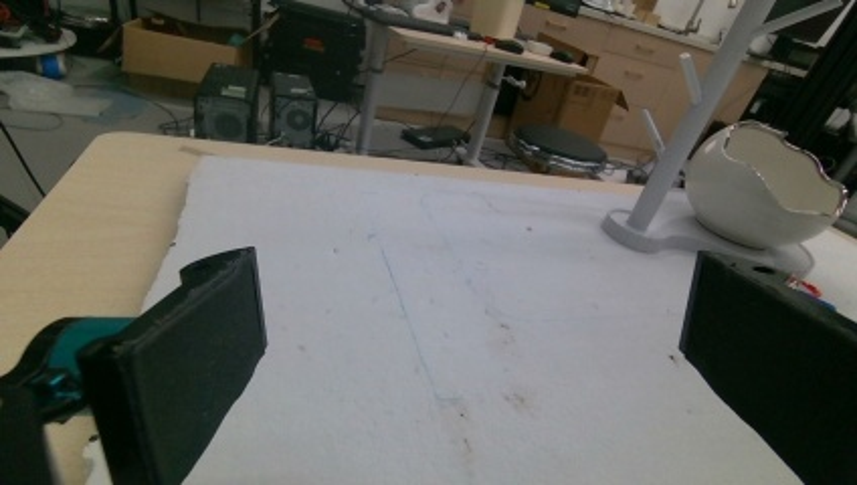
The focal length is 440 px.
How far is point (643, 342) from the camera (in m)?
0.291
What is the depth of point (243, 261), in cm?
8.0
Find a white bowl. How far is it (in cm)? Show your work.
Position in the image: (767, 199)
Edges: (708, 140), (805, 237)
Span in the image = √((805 - 708)² + (237 - 140)²) = 137 px
Actual span ≈ 12.6 cm
Distance from the camera = focal length · actual span / span in the image = 440 · 12.6 / 137 = 40.5 cm
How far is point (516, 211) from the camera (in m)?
0.420
